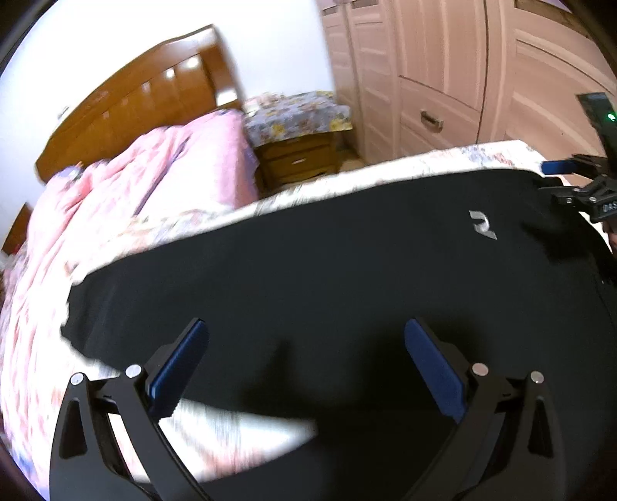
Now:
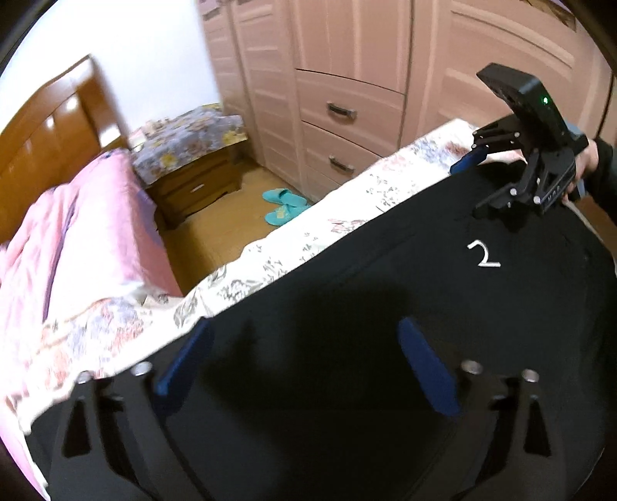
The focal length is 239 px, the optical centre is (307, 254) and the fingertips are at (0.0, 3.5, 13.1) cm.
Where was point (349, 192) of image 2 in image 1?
[399, 165]
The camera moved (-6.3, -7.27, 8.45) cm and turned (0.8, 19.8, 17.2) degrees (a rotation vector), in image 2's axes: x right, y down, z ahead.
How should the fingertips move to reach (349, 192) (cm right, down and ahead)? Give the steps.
Match in image 1: (399, 165)
Lens distortion: too large to triangulate
Depth by eye ≈ 22.8 cm
Right of the camera ≈ 4.1 cm
Down from the camera ≈ -6.1 cm
Offset = (right, down, depth) - fingertips = (4.1, -6.1, 22.8) - (0.0, 3.5, 13.1) = (4.1, -9.6, 9.7) cm
Between the fingers? no
